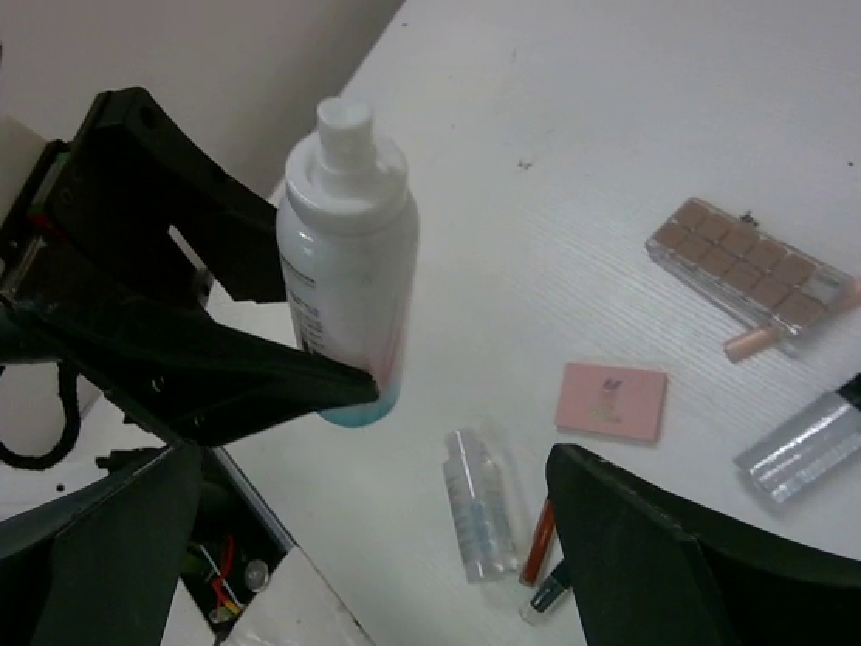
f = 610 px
Operator: gap between jaw tips and the white bottle seen at <347, 217>?
Robot: 0.063 meters
